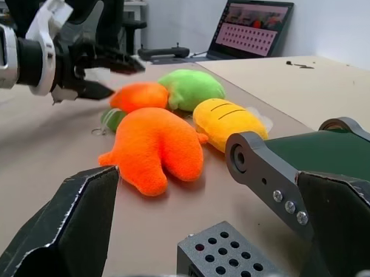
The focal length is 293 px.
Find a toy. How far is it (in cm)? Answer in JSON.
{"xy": [139, 96], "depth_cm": 37.2}
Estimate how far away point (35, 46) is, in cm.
31.2
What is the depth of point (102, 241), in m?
0.08
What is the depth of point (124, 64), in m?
0.39
